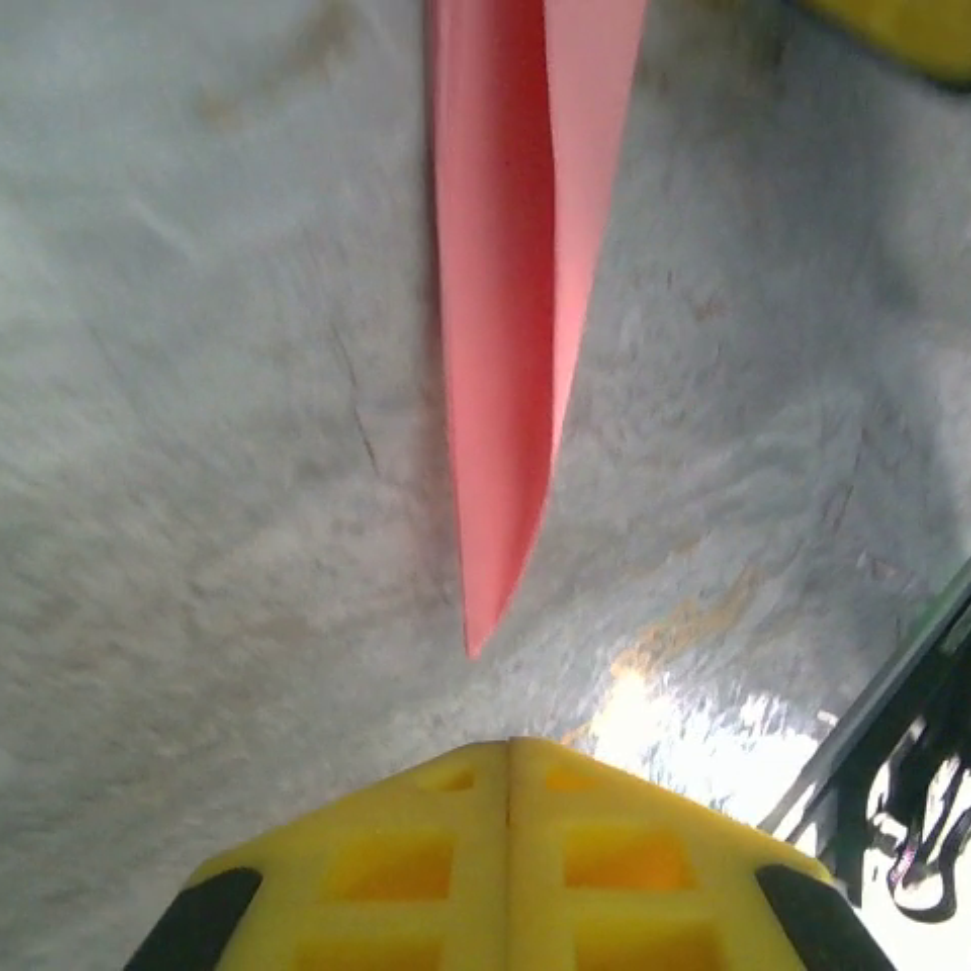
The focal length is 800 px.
Work out how far left or right the slim salmon-pink paper plane is from the claw. Use a full sentence. The lateral offset of the slim salmon-pink paper plane from the gripper fingertips is 0.3 centimetres right.
Quick check: fingertips to the slim salmon-pink paper plane, along the approach axis, how far? Use a full sentence. The approach depth from the fingertips to the slim salmon-pink paper plane is about 3.8 centimetres.
